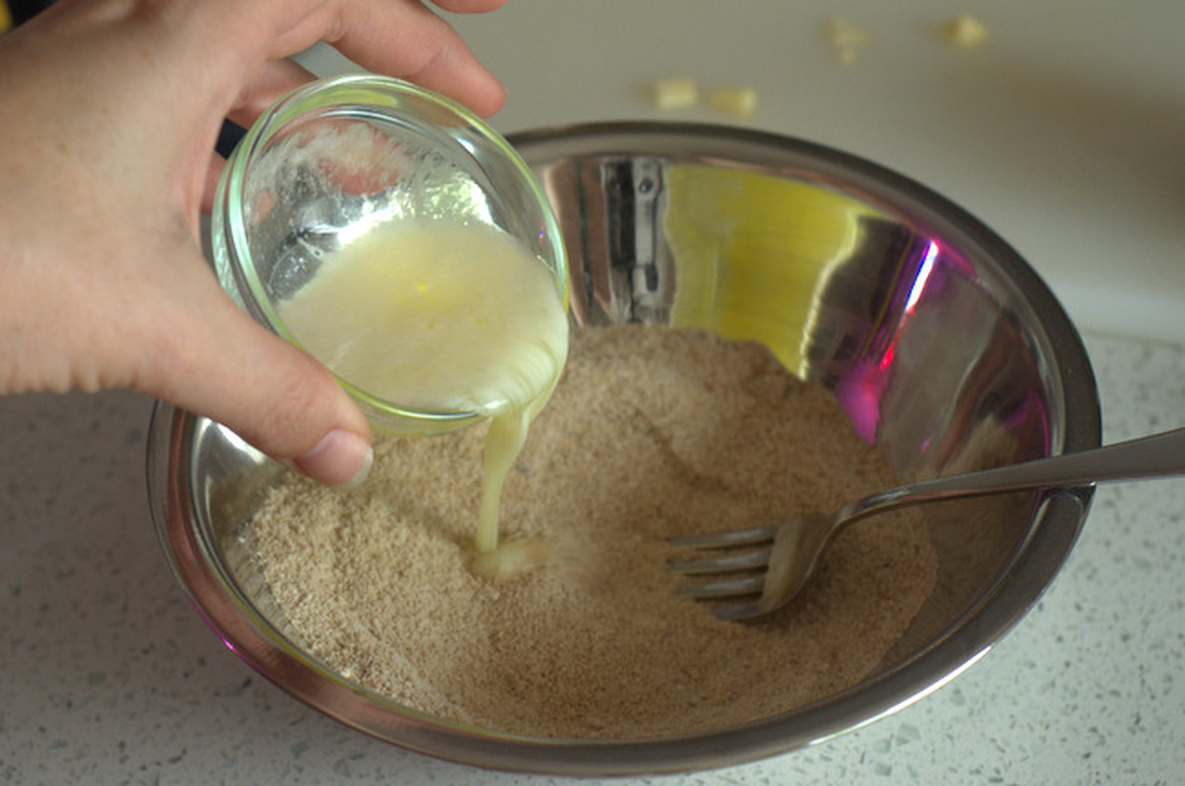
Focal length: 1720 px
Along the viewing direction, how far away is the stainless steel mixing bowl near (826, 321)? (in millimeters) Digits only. 426
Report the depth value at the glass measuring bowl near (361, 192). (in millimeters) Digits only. 367
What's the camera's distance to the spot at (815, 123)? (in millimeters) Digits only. 525
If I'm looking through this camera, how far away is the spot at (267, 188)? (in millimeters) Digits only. 347
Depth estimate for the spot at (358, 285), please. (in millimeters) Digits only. 356
